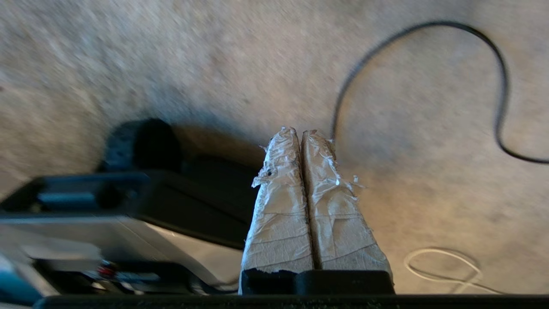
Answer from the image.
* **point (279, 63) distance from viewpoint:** 431 mm
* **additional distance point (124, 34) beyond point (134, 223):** 120 mm
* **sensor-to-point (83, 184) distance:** 357 mm
